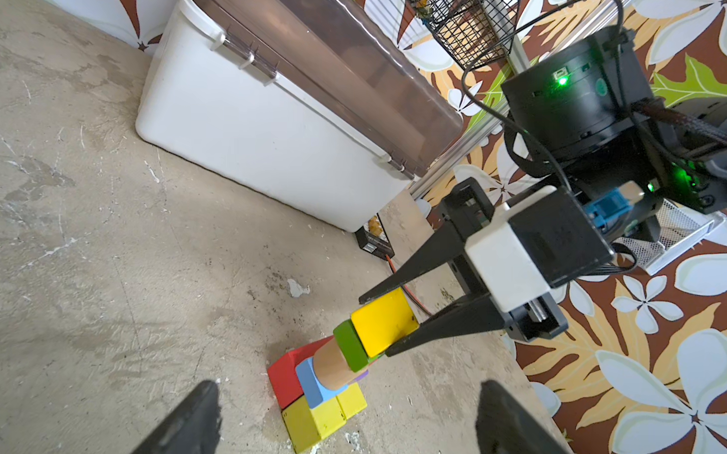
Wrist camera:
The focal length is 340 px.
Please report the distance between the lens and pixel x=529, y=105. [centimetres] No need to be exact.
Maybe 22 centimetres.

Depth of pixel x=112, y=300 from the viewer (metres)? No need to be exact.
I'd estimate 0.22 metres.

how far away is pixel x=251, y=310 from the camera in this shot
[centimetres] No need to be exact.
Roughly 29 centimetres.

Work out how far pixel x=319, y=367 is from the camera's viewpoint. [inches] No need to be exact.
I'd say 10 inches.

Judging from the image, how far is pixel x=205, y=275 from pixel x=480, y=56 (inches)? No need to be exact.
About 22 inches, straight-line.

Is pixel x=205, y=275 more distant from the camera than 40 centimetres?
no

